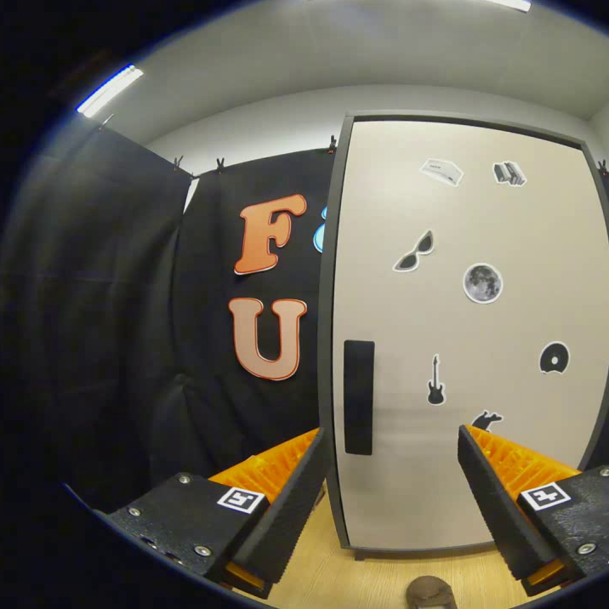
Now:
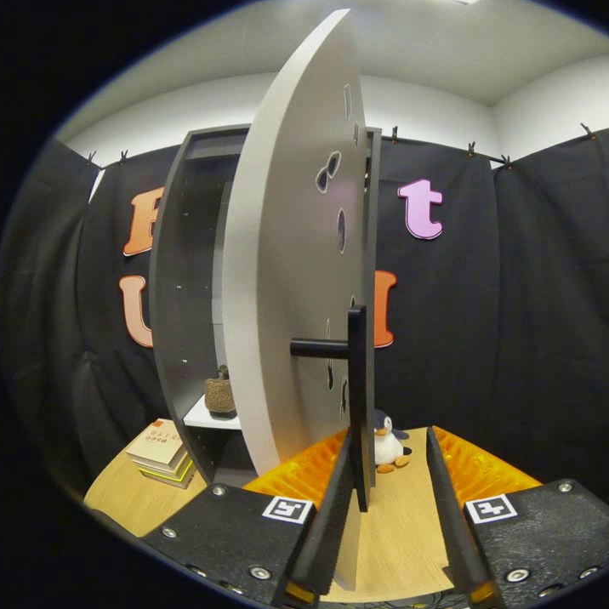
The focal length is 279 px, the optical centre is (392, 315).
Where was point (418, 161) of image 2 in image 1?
hidden
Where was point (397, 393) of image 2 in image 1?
hidden
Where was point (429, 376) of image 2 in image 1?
hidden
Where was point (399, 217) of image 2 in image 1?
hidden
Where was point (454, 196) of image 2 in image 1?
hidden
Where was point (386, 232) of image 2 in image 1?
hidden
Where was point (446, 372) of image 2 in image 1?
hidden
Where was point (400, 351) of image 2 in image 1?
hidden
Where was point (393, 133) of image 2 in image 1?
hidden
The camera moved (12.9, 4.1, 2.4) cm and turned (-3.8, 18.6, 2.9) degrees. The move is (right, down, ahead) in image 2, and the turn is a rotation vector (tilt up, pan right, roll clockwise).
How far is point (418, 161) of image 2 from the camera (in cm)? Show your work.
Same point in image 1: hidden, so can't triangulate
Estimated depth ≈ 87.6 cm
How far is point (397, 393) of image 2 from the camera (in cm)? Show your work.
Same point in image 1: hidden, so can't triangulate
Estimated depth ≈ 91.9 cm
